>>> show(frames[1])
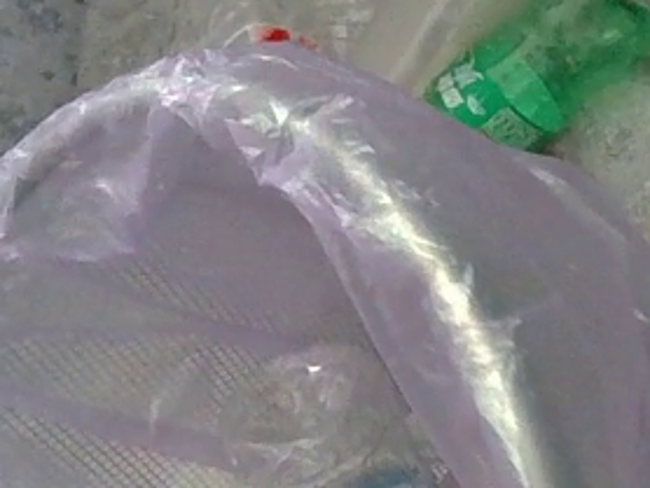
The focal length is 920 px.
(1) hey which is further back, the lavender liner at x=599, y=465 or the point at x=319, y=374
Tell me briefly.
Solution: The point at x=319, y=374 is the farther one.
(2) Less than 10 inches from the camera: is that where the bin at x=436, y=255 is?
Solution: yes
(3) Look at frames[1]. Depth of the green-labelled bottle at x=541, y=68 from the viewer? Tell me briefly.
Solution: Depth: 16.5 inches.
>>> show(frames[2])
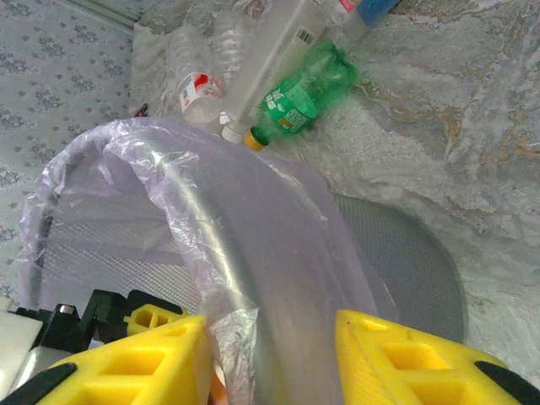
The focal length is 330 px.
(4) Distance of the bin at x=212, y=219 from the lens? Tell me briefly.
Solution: Around 3.8 inches.
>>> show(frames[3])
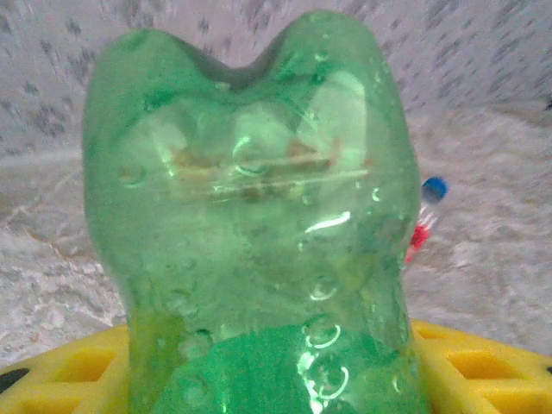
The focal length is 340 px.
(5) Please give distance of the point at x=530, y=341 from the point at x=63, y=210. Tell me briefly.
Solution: I get 22.2 inches.
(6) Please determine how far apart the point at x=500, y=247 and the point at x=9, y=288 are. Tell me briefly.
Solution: Looks like 22.9 inches.
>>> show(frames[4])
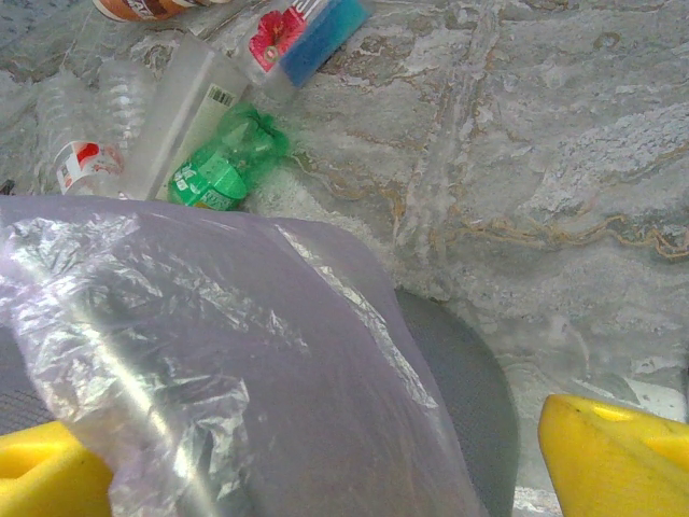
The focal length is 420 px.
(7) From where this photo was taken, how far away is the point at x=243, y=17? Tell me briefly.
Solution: Roughly 17.0 inches from the viewpoint.
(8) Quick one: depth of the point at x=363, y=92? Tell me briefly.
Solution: It's roughly 14.3 inches from the lens.
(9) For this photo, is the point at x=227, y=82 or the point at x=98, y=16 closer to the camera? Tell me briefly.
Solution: The point at x=227, y=82, by the look of it.
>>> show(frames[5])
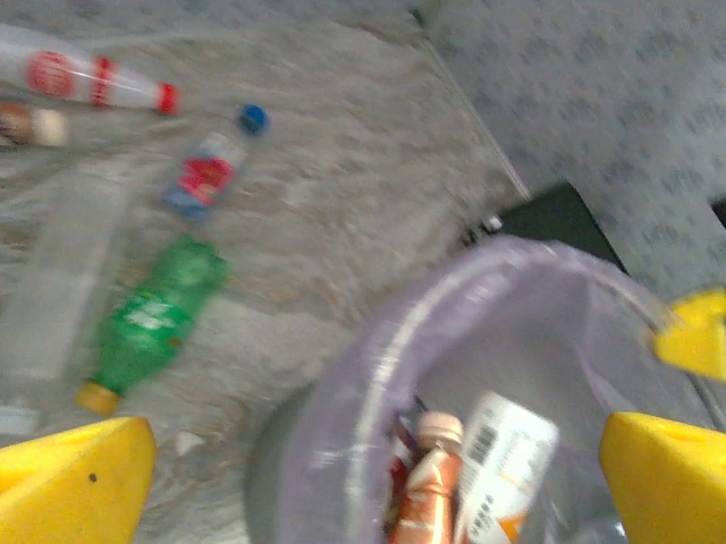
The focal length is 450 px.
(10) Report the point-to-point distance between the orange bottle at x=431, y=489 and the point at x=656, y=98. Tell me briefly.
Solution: The distance is about 23.7 inches.
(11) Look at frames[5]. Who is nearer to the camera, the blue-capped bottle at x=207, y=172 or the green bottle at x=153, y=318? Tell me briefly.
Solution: The green bottle is closer.
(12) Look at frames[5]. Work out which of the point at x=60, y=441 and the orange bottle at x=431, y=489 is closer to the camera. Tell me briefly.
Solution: The point at x=60, y=441 is the nearer one.
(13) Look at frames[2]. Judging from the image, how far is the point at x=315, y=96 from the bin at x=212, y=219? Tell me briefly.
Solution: About 12.3 inches.
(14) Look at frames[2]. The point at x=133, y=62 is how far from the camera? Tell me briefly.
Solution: Roughly 31.2 inches.
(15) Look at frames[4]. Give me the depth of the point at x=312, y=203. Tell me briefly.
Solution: Around 15.1 inches.
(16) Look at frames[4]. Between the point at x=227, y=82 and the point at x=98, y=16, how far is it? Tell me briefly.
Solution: It comes to 12.2 inches.
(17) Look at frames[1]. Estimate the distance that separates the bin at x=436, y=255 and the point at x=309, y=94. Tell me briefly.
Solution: Around 1.8 inches.
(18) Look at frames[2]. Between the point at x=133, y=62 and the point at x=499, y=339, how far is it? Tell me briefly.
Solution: 34.1 inches or so.
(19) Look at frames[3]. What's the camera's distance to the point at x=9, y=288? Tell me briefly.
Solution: That's 12.7 inches.
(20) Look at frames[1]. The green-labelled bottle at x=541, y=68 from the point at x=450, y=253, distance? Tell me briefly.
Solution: Just about 12.2 inches.
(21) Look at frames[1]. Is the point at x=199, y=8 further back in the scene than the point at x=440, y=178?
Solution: yes
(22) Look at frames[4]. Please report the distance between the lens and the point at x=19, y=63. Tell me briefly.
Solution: It's about 25.4 inches away.
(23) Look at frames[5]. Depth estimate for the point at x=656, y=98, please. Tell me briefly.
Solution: The point at x=656, y=98 sits about 23.7 inches away.
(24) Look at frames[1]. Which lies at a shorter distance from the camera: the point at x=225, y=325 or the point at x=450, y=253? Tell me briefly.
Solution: The point at x=450, y=253 sits closer.
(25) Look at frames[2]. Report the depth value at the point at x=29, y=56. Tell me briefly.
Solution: Roughly 27.0 inches from the viewpoint.
